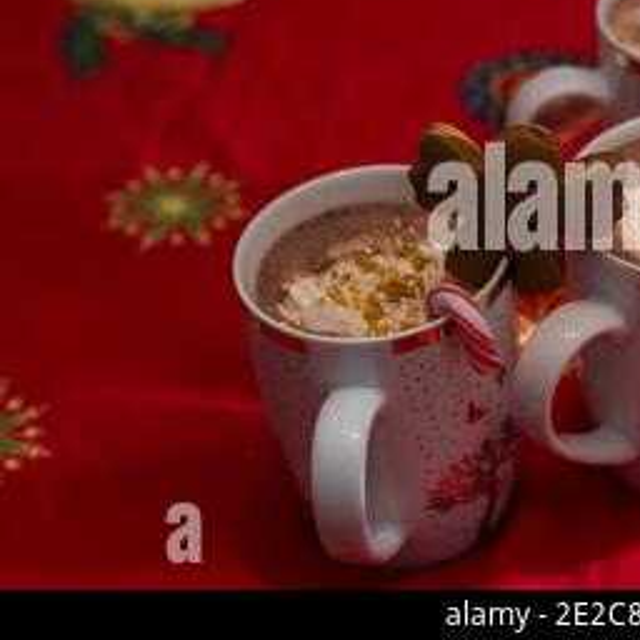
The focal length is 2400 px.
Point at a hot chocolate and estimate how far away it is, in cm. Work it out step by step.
Pixel: (351, 271)
Edge pixels: (258, 291), (441, 256)
Size in pixels = √((441 - 258)² + (291 - 256)²) = 186 px
Physical size ≈ 5.7 cm
Distance from the camera = focal length · physical size / size in pixels = 2400 · 5.7 / 186 = 73.5 cm
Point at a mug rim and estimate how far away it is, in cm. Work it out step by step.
Pixel: (331, 338)
Edge pixels: (238, 238), (491, 301)
Size in pixels = √((491 - 238)² + (301 - 238)²) = 261 px
Physical size ≈ 7.6 cm
Distance from the camera = focal length · physical size / size in pixels = 2400 · 7.6 / 261 = 69.9 cm
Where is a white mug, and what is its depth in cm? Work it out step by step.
Pixel: (381, 406)
Edge pixels: (296, 191), (446, 556)
Size in pixels = √((446 - 296)² + (556 - 191)²) = 395 px
Physical size ≈ 11.7 cm
Distance from the camera = focal length · physical size / size in pixels = 2400 · 11.7 / 395 = 71.1 cm
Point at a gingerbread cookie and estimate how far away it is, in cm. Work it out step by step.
Pixel: (516, 151)
Edge pixels: (446, 123), (556, 288)
Size in pixels = √((556 - 446)² + (288 - 123)²) = 198 px
Physical size ≈ 5.8 cm
Distance from the camera = focal length · physical size / size in pixels = 2400 · 5.8 / 198 = 70.3 cm
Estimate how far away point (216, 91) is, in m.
0.942
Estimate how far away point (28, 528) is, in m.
0.753
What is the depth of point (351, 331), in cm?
70.5
